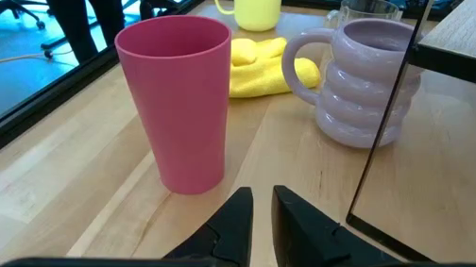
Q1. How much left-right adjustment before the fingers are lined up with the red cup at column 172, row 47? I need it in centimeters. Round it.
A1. 6 centimeters left to line up with the red cup at column 172, row 47.

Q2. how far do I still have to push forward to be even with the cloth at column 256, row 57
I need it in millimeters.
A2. Around 352 millimeters to go.

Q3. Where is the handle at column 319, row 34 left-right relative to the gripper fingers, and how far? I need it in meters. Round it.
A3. 0.07 meters right, approximately.

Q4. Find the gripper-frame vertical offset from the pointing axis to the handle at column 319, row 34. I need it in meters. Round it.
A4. The up/down move of the end effector in its own frame that lines it up with the handle at column 319, row 34 is 0.06 meters up.

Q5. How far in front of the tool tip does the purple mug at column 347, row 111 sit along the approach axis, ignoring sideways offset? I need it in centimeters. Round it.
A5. About 18 centimeters, forward only.

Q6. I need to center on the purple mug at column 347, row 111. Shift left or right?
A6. The purple mug at column 347, row 111? right.

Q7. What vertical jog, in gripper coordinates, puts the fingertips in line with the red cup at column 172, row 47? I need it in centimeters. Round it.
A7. The up/down offset of the red cup at column 172, row 47 from the tool axis, in the tool frame, is 5 centimeters up.

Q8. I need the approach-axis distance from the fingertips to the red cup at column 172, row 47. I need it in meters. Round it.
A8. I'd say 0.15 meters.

